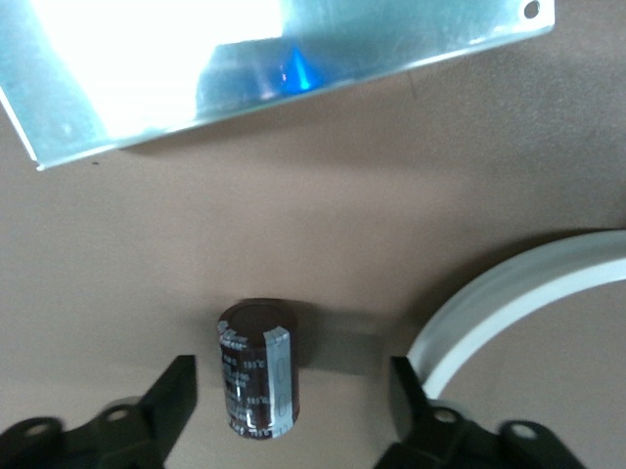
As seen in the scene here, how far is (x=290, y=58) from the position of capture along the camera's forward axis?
0.087m

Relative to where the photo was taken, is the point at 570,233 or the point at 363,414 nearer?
the point at 570,233

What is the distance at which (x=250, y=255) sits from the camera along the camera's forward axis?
0.147 meters

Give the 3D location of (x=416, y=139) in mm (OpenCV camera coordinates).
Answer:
(34, -34, 129)

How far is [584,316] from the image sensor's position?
0.497 ft

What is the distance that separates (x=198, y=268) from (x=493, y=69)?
12.6 centimetres

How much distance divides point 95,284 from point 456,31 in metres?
0.155

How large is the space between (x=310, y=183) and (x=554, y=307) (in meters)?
0.109

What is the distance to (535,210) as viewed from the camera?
0.136 meters

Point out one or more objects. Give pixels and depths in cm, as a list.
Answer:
- stiff dark cylindrical electrolytic capacitor [257, 366]: 13.0 cm

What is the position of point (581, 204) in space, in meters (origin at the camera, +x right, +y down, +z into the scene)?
(0.095, -0.012, 0.135)

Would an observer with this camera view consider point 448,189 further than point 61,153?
Yes

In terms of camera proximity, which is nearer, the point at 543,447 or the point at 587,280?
the point at 543,447

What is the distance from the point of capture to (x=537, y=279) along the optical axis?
5.05 inches

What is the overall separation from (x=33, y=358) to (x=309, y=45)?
181 millimetres

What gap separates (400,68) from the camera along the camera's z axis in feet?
0.286

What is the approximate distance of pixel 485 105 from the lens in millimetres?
124

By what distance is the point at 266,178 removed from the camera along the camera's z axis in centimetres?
13.6
